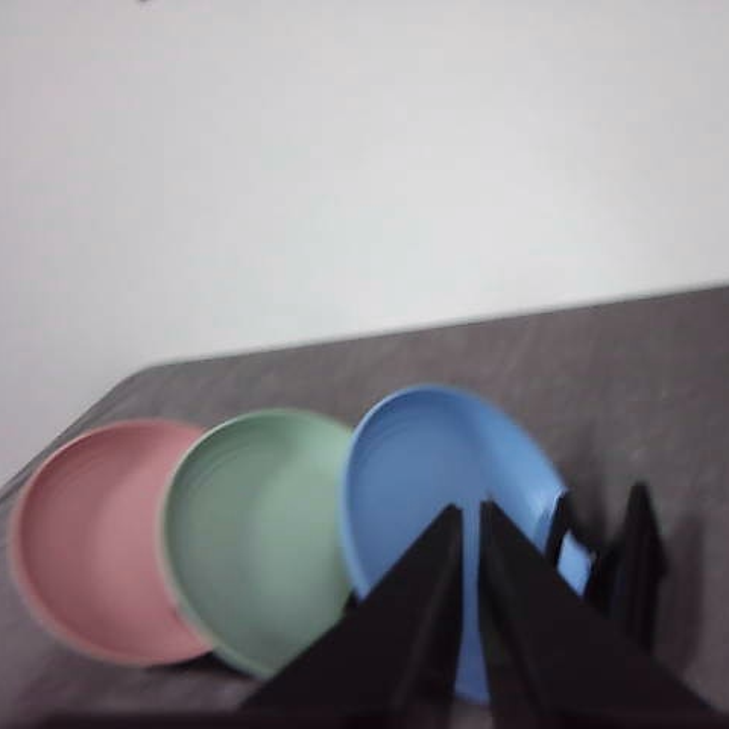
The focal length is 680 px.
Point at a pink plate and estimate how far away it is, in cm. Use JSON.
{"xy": [85, 565], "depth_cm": 52.1}
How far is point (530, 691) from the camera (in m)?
0.07
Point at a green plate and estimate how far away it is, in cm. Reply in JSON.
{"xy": [251, 547], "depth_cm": 47.5}
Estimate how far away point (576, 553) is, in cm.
46.3
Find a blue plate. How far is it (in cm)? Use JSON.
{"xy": [433, 447], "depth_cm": 44.9}
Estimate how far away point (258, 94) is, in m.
0.74
